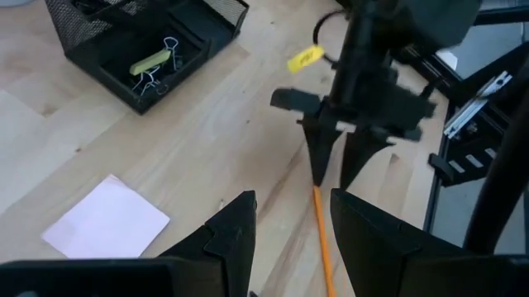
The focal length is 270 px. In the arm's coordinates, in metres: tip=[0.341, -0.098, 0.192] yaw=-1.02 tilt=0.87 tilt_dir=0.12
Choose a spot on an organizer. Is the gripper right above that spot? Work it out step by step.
Organizer: at (112, 31)
Spot straight below the gripper: (191, 241)
Gap right in the image ≈ -0.107 m
Gap up in the image ≈ 0.179 m
Image right, in the arm's axes = (cos(yaw), sin(yaw)) = (cos(-1.02), sin(-1.02)) = (0.523, -0.852)
Image up, in the arm's axes = (-sin(yaw), cos(yaw)) = (0.852, 0.523)
Move = gap right × image right + gap up × image up = -0.107 × (0.523, -0.852) + 0.179 × (0.852, 0.523) = (0.097, 0.185) m
Target = tip + move = (0.341, -0.098) + (0.097, 0.185) = (0.438, 0.087) m
Distance to move = √(0.097² + 0.185²) = 0.209 m
Lined up (within 0.02 m)? 0.209 ≥ 0.02, so no
